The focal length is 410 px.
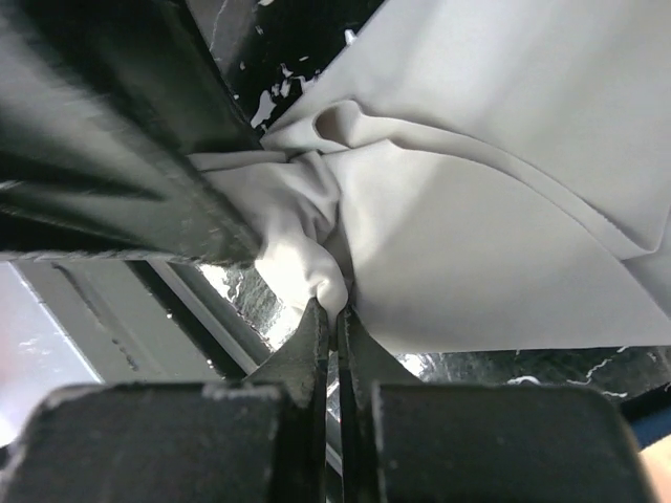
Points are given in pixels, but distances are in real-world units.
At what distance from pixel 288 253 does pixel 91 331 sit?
22.1cm

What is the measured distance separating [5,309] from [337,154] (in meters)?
0.40

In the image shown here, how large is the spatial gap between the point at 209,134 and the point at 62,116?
0.04 metres

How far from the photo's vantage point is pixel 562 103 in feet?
0.32

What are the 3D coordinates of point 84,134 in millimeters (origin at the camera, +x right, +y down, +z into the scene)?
(-57, -27, 90)

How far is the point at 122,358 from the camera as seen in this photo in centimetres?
26.5

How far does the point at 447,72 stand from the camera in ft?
0.36

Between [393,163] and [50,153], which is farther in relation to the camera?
[393,163]

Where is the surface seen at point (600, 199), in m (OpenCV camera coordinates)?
(0.064, -0.014, 0.100)

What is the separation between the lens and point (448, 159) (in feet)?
0.38

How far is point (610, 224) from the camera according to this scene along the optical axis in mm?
100

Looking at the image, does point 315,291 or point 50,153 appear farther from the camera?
point 315,291

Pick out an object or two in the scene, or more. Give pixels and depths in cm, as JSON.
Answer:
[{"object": "grey fabric", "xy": [503, 211], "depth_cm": 11.1}]

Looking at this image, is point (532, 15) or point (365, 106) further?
point (365, 106)

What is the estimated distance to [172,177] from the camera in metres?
0.10

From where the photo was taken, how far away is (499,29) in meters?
0.10

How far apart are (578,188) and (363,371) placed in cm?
7.1

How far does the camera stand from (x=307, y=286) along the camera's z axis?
13.1cm
